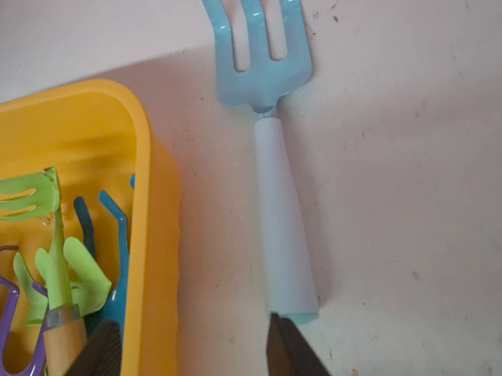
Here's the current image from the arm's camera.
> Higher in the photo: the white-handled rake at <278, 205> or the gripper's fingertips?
the white-handled rake at <278, 205>
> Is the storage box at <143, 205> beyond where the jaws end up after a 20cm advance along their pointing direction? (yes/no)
no
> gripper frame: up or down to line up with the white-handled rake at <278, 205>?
down
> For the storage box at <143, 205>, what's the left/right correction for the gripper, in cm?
2.9cm left
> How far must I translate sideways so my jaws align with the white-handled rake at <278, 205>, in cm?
4.0cm right
